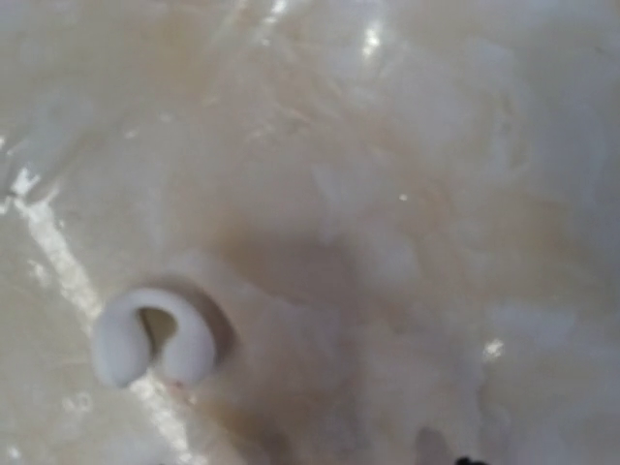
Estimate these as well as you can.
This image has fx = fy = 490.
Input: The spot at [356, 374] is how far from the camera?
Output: 4.6 inches
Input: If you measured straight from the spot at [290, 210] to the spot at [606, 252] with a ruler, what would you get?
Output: 3.2 inches
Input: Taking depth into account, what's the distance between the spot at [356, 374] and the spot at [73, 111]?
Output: 3.7 inches
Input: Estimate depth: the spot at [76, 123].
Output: 4.4 inches
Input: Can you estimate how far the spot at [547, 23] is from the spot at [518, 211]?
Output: 1.8 inches
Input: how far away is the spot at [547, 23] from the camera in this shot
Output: 4.3 inches
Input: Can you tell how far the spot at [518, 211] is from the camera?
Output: 4.4 inches
